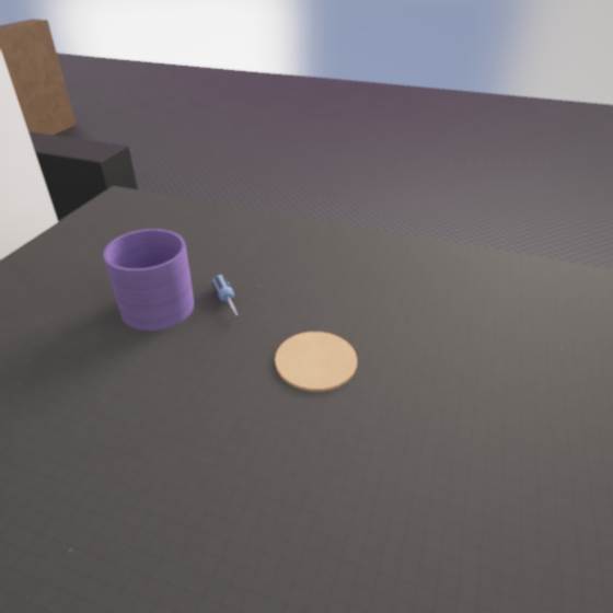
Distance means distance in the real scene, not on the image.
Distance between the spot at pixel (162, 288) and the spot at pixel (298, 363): 17.2 centimeters
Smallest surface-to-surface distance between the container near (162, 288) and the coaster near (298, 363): 12.7 centimeters
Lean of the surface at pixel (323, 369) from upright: 90°
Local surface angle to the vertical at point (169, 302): 1°
